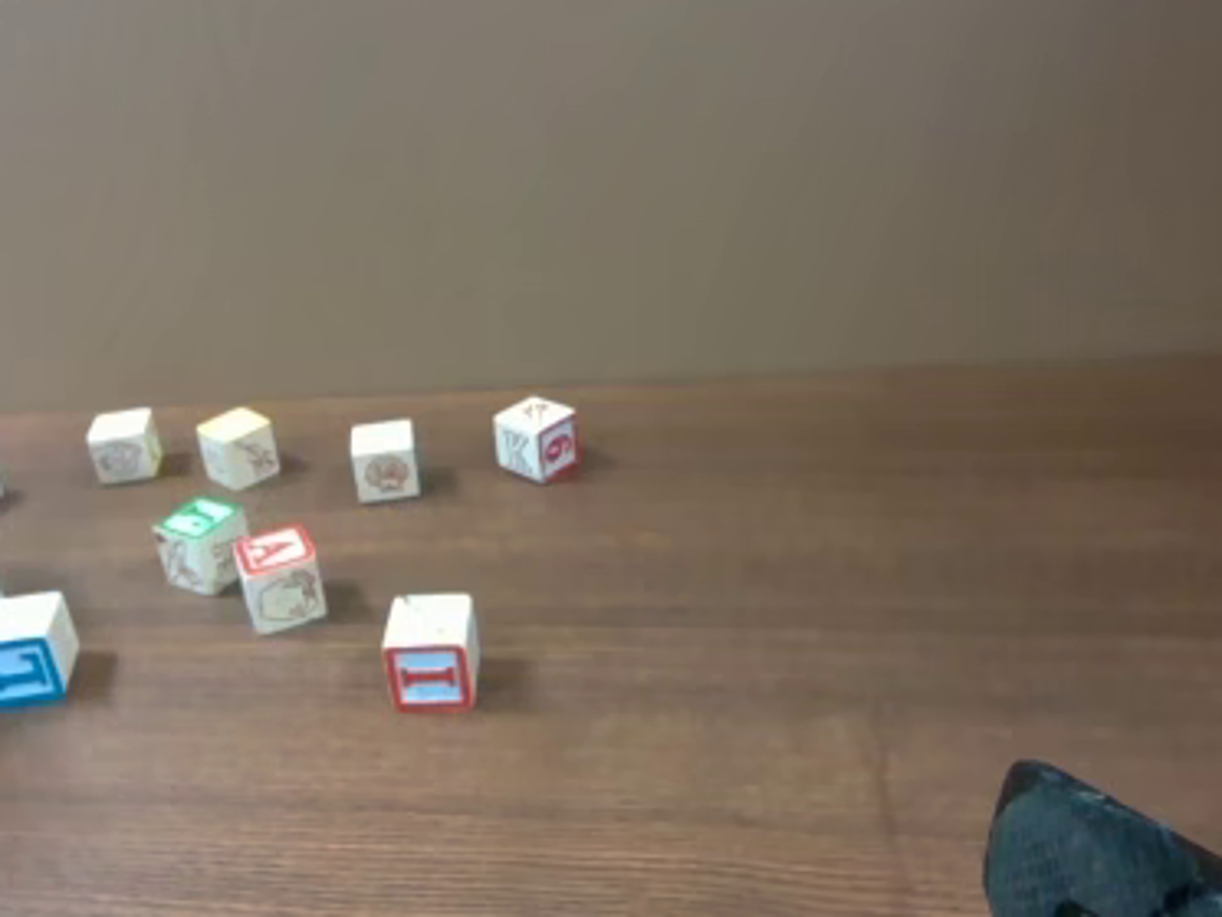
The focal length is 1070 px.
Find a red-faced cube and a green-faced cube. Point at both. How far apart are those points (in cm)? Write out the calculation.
Red-faced cube: pixel (277, 557), depth ≈ 43.5 cm
Green-faced cube: pixel (198, 534), depth ≈ 46.0 cm
Difference in the image plane ≈ 3.9 cm
Depth difference = 46.0 − 43.5 = 2.5 cm
Total distance = √(difference in the image plane² + depth difference²) = √(3.9² + 2.5²) = 4.6 cm
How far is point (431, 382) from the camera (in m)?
0.64
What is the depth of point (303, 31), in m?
0.56
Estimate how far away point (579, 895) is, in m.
0.31
